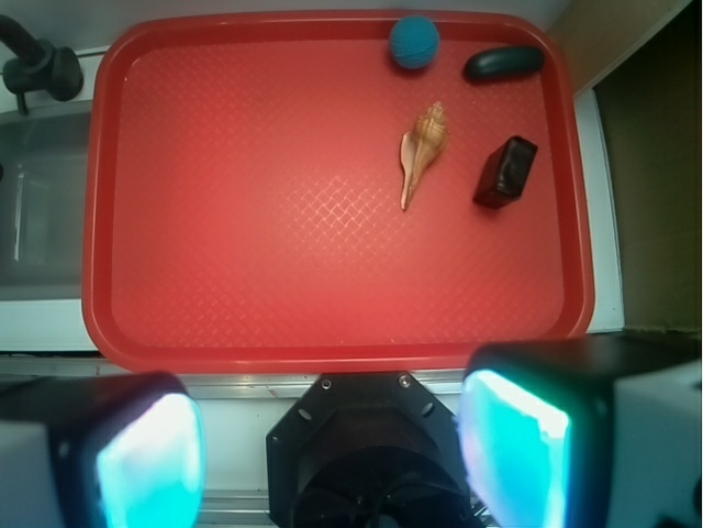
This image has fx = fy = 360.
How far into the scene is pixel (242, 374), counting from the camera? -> 27.7 cm
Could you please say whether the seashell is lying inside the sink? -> No, it isn't.
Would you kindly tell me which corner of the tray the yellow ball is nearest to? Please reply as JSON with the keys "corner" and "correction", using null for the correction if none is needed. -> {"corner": "top right", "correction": "The ball is blue, not yellow."}
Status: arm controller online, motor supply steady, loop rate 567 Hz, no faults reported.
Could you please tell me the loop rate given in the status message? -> The loop rate is 567 Hz.
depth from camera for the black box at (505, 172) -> 25.8 cm
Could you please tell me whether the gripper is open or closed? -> The gripper is open.
